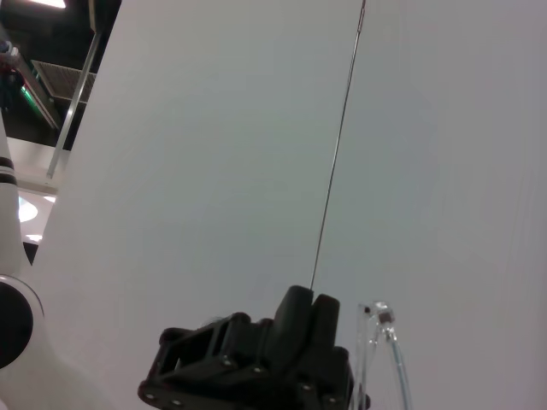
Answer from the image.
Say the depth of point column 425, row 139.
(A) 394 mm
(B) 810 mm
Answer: B
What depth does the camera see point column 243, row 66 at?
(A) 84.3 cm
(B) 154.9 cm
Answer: A
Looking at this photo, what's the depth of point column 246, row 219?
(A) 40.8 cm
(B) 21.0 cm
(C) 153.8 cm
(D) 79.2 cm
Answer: D
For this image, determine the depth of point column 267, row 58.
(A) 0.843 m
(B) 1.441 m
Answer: A
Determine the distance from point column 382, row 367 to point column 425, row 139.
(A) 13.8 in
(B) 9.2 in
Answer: A
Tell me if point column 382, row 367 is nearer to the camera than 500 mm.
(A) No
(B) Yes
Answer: A
